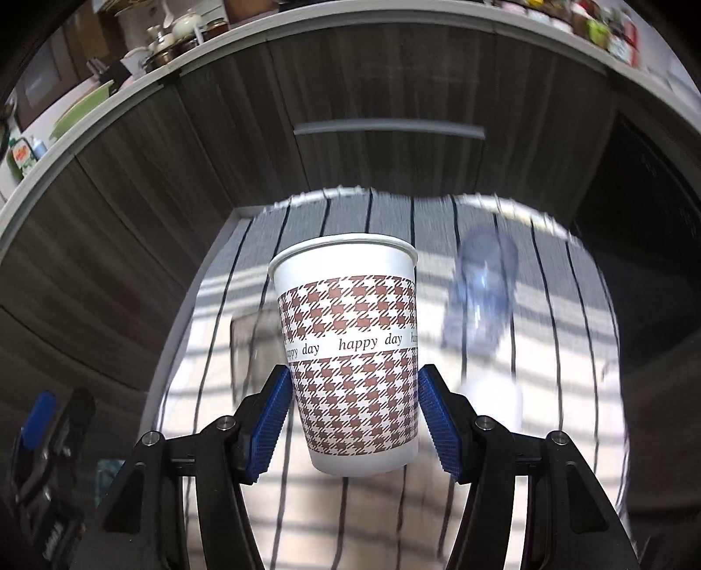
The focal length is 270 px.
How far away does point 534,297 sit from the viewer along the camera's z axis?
0.28 metres

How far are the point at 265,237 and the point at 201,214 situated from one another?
2.362 feet

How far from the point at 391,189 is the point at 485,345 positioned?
781mm

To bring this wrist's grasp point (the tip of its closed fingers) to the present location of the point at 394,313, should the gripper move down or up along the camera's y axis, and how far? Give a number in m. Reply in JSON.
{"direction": "up", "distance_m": 0.032}

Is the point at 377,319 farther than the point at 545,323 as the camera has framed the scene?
No

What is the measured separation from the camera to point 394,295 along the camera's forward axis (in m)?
0.10

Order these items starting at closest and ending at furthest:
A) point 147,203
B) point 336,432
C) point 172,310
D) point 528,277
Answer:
point 336,432, point 528,277, point 147,203, point 172,310

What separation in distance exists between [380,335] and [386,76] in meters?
0.75

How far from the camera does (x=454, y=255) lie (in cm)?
32.1

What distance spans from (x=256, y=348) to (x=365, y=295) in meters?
0.23

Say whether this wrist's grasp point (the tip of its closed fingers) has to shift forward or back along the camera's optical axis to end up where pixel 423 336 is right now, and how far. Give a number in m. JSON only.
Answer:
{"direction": "forward", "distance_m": 0.146}

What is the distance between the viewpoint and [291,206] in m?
0.41

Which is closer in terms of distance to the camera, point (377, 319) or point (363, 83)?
point (377, 319)

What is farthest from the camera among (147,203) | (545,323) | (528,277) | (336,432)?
(147,203)

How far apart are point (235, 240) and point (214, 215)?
0.74 metres

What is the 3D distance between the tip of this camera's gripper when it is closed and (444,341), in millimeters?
168

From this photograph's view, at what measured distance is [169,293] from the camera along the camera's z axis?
776mm

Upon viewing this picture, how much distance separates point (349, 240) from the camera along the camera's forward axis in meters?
0.10

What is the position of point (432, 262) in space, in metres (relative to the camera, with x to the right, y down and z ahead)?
(0.096, -0.048, 0.320)

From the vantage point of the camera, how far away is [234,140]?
30.07 inches

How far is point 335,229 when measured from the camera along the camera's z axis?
368 mm

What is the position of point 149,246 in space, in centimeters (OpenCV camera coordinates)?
(-64.5, -17.3, 65.5)

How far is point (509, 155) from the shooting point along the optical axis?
2.113 ft

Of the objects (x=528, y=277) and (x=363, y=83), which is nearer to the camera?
(x=528, y=277)

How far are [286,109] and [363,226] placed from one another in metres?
0.60

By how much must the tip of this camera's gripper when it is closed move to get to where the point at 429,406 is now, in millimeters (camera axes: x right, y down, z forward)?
(28, 5, -30)

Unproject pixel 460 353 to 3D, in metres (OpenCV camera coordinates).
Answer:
(0.110, 0.053, 0.261)
